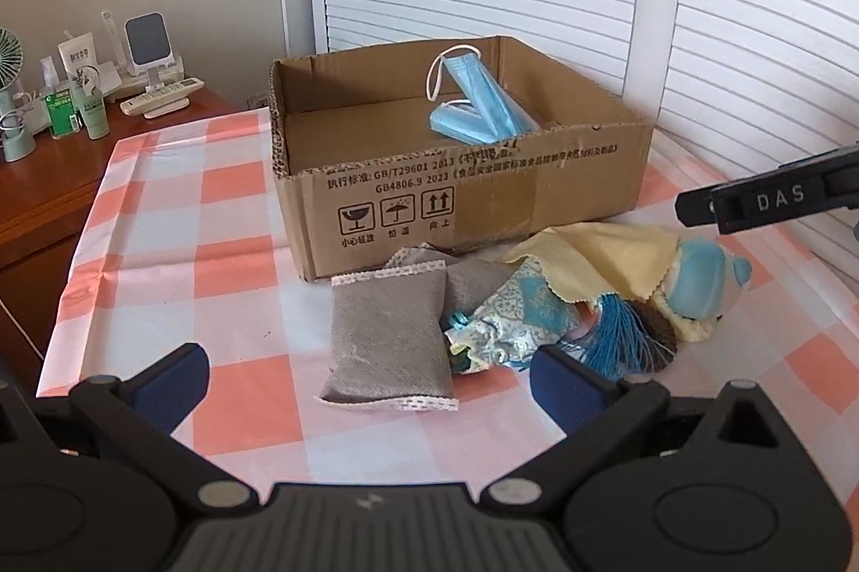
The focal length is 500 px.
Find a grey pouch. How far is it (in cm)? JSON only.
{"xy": [388, 341], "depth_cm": 23.0}
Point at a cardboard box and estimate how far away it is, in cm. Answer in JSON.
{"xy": [369, 182], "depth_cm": 25.7}
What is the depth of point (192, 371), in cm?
11.5
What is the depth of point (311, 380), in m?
0.24
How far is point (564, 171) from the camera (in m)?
0.28
